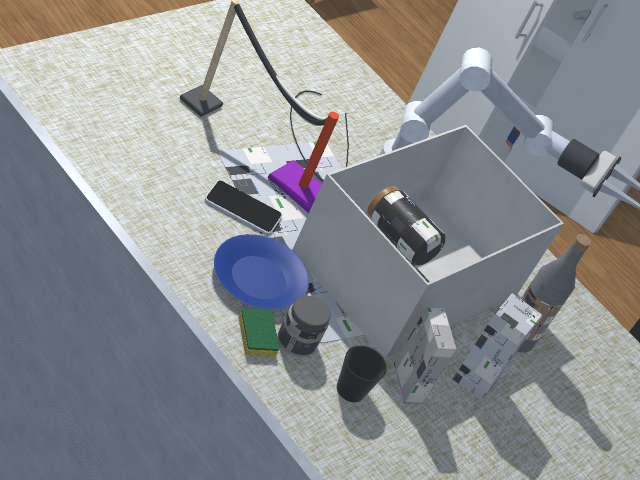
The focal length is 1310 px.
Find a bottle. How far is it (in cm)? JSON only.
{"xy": [553, 288], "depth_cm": 252.8}
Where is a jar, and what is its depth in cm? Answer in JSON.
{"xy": [406, 225], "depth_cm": 251.4}
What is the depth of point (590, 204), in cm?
423.5
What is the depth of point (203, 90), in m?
2.826
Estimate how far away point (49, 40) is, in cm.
284.3
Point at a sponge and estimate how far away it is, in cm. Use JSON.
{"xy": [258, 333], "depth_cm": 243.3}
